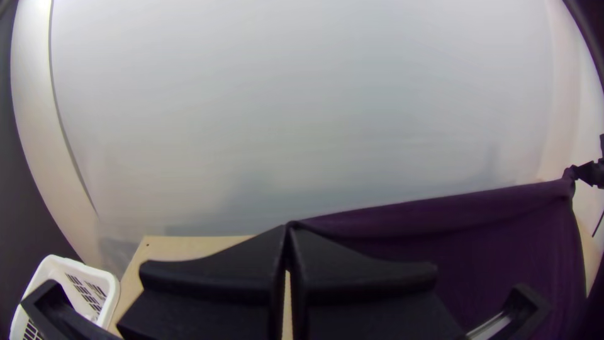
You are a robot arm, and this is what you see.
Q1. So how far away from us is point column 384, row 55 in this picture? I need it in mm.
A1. ~336 millimeters.

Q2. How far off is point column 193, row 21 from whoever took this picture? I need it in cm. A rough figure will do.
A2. ~30 centimeters.

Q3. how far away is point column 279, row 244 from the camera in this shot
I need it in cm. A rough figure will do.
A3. ~7 centimeters.

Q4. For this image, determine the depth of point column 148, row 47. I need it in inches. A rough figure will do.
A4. ~13 inches.

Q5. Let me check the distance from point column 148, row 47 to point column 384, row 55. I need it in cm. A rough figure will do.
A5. ~47 centimeters.

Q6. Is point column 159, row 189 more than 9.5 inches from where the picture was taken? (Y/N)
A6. Y.

